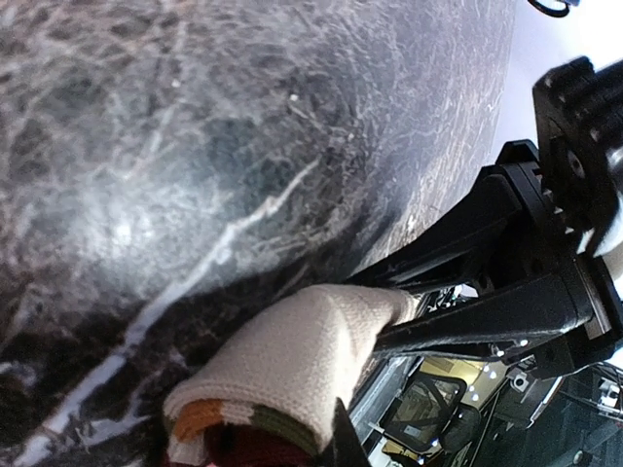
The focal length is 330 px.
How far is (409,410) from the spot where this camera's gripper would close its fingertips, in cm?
193.5

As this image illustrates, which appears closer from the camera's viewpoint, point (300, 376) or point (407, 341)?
point (300, 376)

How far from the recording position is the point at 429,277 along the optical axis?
132mm

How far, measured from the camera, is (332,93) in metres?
0.085

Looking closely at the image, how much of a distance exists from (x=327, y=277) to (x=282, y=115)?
2.79 inches

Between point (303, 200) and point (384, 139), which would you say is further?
point (384, 139)

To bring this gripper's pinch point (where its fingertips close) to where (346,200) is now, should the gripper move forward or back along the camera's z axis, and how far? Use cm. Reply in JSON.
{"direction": "forward", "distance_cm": 2.2}

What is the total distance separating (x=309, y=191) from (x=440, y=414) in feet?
6.620

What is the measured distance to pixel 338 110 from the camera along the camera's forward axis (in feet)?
0.295

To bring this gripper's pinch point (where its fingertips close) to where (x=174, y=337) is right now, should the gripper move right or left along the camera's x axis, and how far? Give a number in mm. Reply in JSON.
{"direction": "left", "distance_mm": 32}

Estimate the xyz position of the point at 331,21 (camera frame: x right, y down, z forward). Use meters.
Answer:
(0.007, -0.053, 0.072)

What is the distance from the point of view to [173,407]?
0.065 m

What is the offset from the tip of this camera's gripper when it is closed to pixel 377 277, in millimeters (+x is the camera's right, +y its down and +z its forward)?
(26, -38, 31)

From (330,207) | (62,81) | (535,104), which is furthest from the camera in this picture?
(330,207)

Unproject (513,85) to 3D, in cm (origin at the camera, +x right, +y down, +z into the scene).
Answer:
(39.7, -28.2, 50.0)

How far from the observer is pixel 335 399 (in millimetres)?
71

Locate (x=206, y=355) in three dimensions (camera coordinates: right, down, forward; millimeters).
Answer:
(-25, 32, 82)

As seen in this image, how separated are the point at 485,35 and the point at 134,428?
0.338 meters

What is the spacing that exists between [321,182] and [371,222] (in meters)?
0.053

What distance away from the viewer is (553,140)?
0.070 metres

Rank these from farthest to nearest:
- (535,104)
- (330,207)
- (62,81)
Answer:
1. (330,207)
2. (535,104)
3. (62,81)

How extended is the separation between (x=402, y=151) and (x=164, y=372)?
12.8cm

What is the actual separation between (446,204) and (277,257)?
0.246 m

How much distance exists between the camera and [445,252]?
0.120m

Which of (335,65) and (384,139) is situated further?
(384,139)

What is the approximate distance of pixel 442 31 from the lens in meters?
0.137

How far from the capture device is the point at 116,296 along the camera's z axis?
5.4cm
